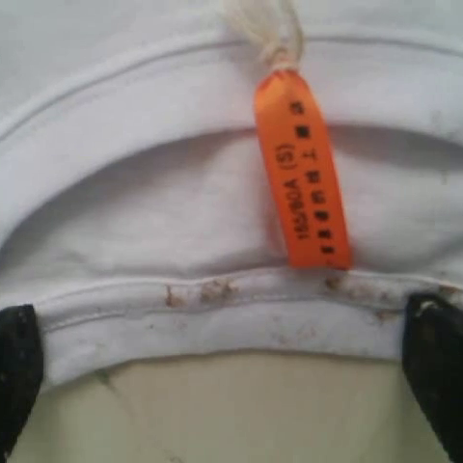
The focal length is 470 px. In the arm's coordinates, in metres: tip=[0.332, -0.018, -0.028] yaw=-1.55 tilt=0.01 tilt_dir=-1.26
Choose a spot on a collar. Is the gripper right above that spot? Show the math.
Collar: pixel (201, 309)
Where the gripper would land: (223, 337)
Error right in the picture ≈ -0.006 m
Error up in the picture ≈ 0.009 m
Picture right, in the arm's axes = (cos(yaw), sin(yaw)) = (cos(-1.55), sin(-1.55)) = (0.021, -1.000)
Picture up, in the arm's axes = (-sin(yaw), cos(yaw)) = (1.000, 0.021)
Move = error right × picture right + error up × picture up = -0.006 × (0.021, -1.000) + 0.009 × (1.000, 0.021) = (0.009, 0.006) m
Target = tip + move = (0.332, -0.018) + (0.009, 0.006) = (0.341, -0.012) m
Length of the move = √(0.009² + 0.006²) = 0.011 m
Lined up (within 0.02 m)? 0.011 < 0.02, so yes
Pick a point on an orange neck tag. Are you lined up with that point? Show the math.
Orange neck tag: pixel (301, 174)
Where the gripper would land: (223, 337)
Error right in the picture ≈ 0.015 m
Error up in the picture ≈ 0.046 m
Picture right, in the arm's axes = (cos(yaw), sin(yaw)) = (cos(-1.55), sin(-1.55)) = (0.021, -1.000)
Picture up, in the arm's axes = (-sin(yaw), cos(yaw)) = (1.000, 0.021)
Move = error right × picture right + error up × picture up = 0.015 × (0.021, -1.000) + 0.046 × (1.000, 0.021) = (0.046, -0.014) m
Target = tip + move = (0.332, -0.018) + (0.046, -0.014) = (0.378, -0.032) m
Length of the move = √(0.046² + (-0.014)²) = 0.048 m
Lined up (within 0.02 m)? 0.048 ≥ 0.02, so no
